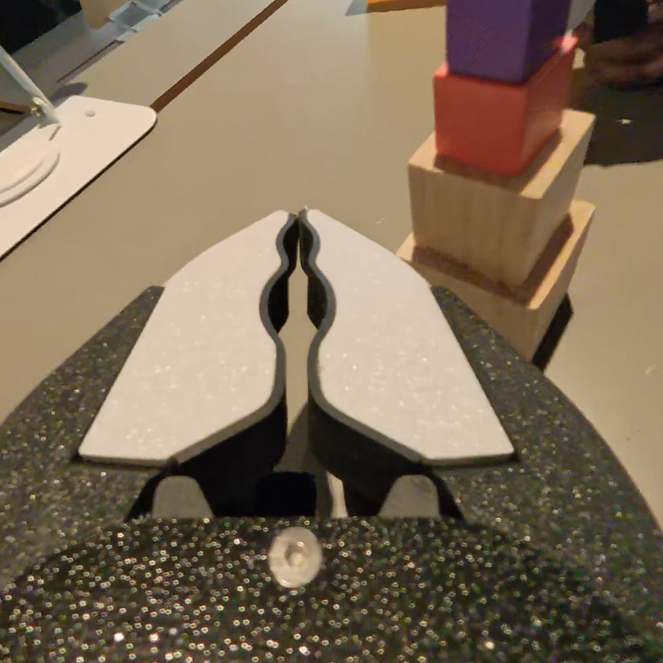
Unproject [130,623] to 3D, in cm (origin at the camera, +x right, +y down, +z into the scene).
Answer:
(-2.0, 2.8, 4.9)

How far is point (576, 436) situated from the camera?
0.245 ft

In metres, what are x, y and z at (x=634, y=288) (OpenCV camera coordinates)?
(0.124, -0.021, 0.193)

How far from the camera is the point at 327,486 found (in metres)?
0.18

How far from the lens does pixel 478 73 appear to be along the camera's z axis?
0.10 meters

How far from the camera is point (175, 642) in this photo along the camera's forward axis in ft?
0.16

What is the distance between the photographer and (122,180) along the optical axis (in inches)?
12.13

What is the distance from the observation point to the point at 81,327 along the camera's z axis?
24.0 centimetres

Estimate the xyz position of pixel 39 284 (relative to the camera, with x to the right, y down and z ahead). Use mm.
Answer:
(-184, -32, 266)

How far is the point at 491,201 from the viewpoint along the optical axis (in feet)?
0.40

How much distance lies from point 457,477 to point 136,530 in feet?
0.14

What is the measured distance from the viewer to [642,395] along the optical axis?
0.17 m

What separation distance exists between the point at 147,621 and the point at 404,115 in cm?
30.1

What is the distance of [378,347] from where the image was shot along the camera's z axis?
86 millimetres
